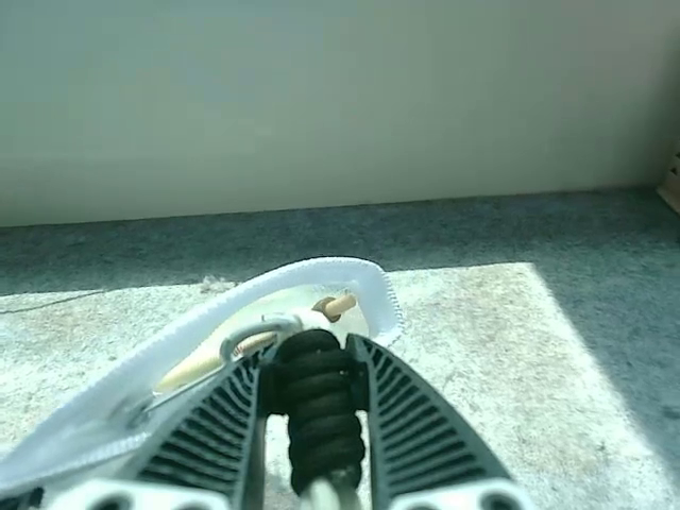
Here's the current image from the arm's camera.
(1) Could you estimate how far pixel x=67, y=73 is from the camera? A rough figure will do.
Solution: It's 42 centimeters away.
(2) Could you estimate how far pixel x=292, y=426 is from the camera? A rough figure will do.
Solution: It's 11 centimeters away.
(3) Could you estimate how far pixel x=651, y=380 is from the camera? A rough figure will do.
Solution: It's 31 centimeters away.
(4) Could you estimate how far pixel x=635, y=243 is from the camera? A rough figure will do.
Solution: It's 42 centimeters away.
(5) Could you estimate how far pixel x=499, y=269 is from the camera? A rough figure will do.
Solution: It's 41 centimeters away.
